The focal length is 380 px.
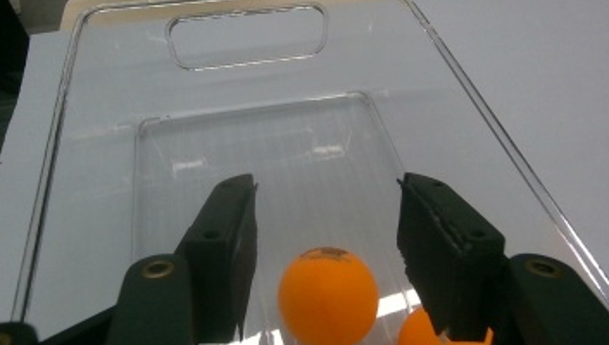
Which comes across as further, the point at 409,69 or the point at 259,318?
the point at 409,69

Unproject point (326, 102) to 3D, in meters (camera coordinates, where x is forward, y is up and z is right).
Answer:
(0.253, 0.047, 0.015)

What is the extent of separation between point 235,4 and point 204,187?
9.8 cm

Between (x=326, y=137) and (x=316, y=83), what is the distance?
0.048 metres

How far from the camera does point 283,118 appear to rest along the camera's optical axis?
245mm

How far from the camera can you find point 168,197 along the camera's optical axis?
0.208 metres

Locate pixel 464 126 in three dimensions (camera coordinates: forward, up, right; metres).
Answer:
(0.247, 0.030, 0.104)

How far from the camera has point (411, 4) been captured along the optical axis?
0.606 ft

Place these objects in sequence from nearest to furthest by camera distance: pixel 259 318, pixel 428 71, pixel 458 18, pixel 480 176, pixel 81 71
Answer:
pixel 259 318, pixel 81 71, pixel 480 176, pixel 428 71, pixel 458 18

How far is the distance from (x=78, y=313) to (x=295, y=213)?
0.116m

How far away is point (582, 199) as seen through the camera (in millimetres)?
218

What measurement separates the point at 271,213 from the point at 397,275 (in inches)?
2.87

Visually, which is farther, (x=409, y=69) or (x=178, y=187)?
(x=409, y=69)

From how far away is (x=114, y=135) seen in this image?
232 millimetres

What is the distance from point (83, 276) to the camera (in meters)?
0.180

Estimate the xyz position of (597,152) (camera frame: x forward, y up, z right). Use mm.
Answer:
(239, 12, 184)

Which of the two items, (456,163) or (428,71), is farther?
(428,71)

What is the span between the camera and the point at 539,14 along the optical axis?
32.4 cm

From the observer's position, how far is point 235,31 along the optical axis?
11.56 inches

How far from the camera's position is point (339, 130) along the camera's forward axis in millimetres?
240

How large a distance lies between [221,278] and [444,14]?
0.316 metres

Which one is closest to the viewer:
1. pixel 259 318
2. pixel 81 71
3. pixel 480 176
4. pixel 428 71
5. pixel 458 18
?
pixel 259 318
